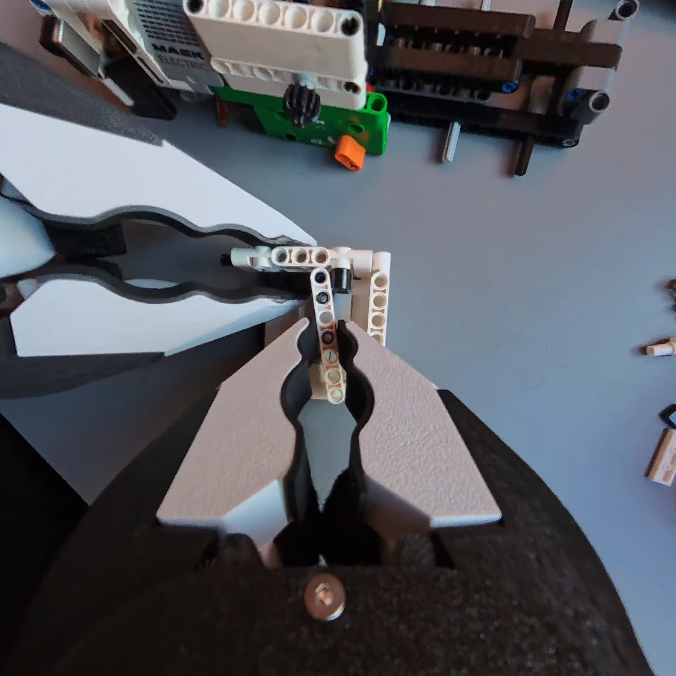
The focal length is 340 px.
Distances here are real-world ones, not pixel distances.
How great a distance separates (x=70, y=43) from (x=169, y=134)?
0.171ft

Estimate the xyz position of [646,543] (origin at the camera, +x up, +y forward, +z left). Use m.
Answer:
(-0.094, 0.153, -0.140)

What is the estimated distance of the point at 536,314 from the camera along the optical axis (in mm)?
159

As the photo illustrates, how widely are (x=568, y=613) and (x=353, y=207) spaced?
15.9cm

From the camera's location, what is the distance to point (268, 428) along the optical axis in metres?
0.08

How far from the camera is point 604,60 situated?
5.32 inches

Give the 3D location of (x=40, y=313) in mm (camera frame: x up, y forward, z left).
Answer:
(7, 102, 89)

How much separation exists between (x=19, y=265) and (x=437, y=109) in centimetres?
17.2

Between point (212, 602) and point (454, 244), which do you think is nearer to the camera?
point (212, 602)

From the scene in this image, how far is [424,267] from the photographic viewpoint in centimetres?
16.5

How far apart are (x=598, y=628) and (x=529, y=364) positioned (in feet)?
0.41

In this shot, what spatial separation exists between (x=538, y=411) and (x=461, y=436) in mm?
102

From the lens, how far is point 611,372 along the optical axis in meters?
0.16

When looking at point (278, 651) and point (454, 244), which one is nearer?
point (278, 651)

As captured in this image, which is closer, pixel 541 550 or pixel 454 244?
pixel 541 550

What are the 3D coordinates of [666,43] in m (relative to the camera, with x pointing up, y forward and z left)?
(0.122, 0.156, -0.138)

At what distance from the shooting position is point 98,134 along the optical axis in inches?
3.91

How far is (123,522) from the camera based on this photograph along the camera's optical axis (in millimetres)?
60

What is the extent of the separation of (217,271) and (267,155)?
6.1cm

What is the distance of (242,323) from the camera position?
139 millimetres

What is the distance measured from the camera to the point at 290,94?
12.2 cm
